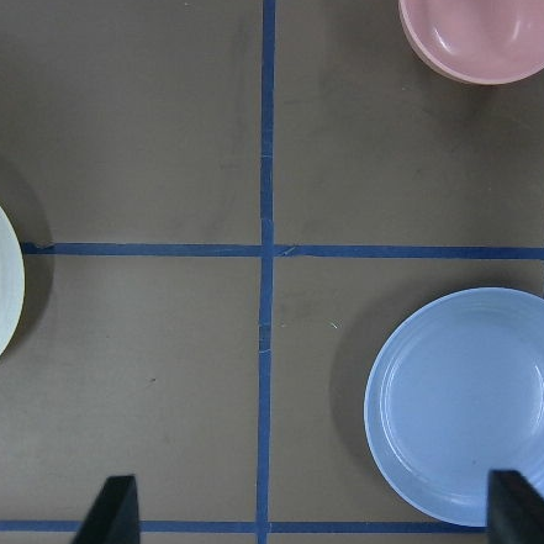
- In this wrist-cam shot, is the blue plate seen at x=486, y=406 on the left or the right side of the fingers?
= right
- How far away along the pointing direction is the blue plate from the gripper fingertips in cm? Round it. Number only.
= 32
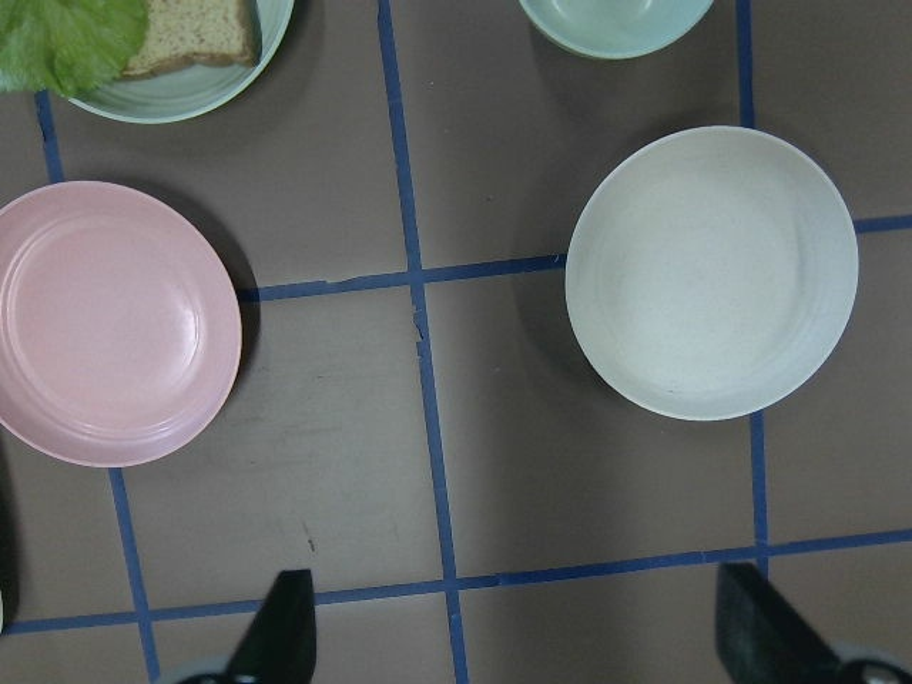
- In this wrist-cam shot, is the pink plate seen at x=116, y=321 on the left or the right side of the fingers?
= left
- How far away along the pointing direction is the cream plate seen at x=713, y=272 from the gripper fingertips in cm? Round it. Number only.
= 32
